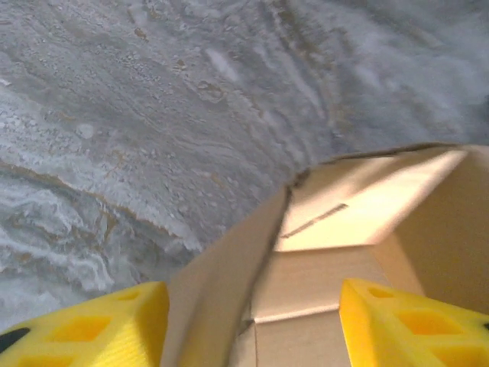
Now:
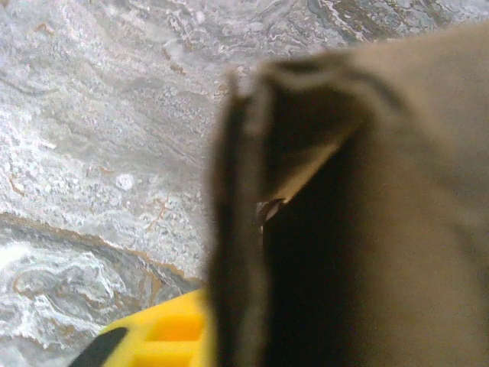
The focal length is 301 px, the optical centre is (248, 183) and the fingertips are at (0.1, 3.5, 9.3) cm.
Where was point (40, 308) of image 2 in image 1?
out of view
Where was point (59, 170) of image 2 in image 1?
[15, 109]
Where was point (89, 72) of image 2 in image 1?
[48, 13]
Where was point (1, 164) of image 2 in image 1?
out of view
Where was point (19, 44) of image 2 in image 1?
out of view
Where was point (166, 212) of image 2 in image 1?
[124, 163]
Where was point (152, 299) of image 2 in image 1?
[107, 234]
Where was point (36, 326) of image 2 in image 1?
out of view
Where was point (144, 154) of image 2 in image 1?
[104, 108]
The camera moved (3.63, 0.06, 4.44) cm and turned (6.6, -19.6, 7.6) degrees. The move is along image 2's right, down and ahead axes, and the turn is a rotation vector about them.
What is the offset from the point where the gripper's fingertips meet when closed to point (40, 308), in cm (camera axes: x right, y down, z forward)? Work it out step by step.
Same point in image 1: out of view, so can't triangulate
Depth by eye ≈ 15.9 cm
Right of the camera ≈ -11.2 cm
Down from the camera ≈ 6.7 cm
From the fingertips = (right, down, depth) - fingertips = (-11.2, 6.7, 15.9) - (0.1, 3.5, 9.3) = (-11.3, 3.2, 6.6) cm
If I closed now, would that point be between the fingertips? no
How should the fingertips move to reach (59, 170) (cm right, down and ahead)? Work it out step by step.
Same point in image 1: (15, 109)
Lens distortion: small
Without the rotation = (15, 109) rotated by (-6.6, 19.6, -7.6) degrees = (147, 174)
Shift in x = 147 - 59 = 88 px
Pixels from centre = 147 - 248 = -101 px
Depth = (focal length × move right - pixels from centre × move ahead) / shift = (301 × 3.63 - (-101) × 4.44) / 88 = (1092.63 - (-448.44)) / 88 = 1541.07 / 88 = 17.5 cm
Right of the camera = (x - centre x) × depth / focal length = (59 - 248) × 17.5 / 301 = -11.0 cm
Down from the camera = (y - centre y) × depth / focal length = (170 - 183) × 17.5 / 301 = -0.8 cm
From the fingertips = (right, down, depth) - fingertips = (-11.0, -0.8, 17.5) - (0.1, 3.5, 9.3) = (-11.1, -4.3, 8.2) cm
If I closed now, would that point be between the fingertips? no
